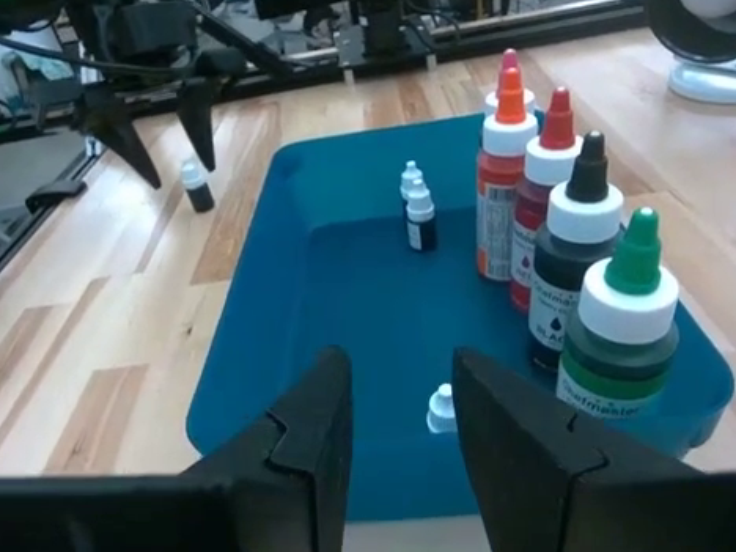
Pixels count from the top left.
Find the depth of pixel (260,404).
The picture puts pixel (260,404) at a depth of 24.9cm.

Tell me how far into the scene pixel (645,397) sits, measured from the camera.
The camera is separated from pixel (645,397) by 16.9cm.

How far does the camera sit from pixel (502,213)?
The estimated depth of pixel (502,213) from the camera is 28.0cm.

What's the distance from my viewpoint to pixel (287,175)?
The distance between the lens and pixel (287,175) is 37.1cm.

What's the z-distance of pixel (224,200) from the camera?
Pixel (224,200) has a depth from the camera of 46.3cm.

Tell me how far into the scene pixel (316,472) sits, measured from the camera.
The distance from the camera to pixel (316,472) comes out to 6.1cm.

Tell me how far it is between pixel (316,472) and pixel (645,397).
The distance separating pixel (316,472) and pixel (645,397) is roughly 14.6cm.

Estimate how far pixel (502,213) lies from pixel (287,175) in the physical scene.
Going straight from pixel (287,175) to pixel (502,213) covers 16.5cm.

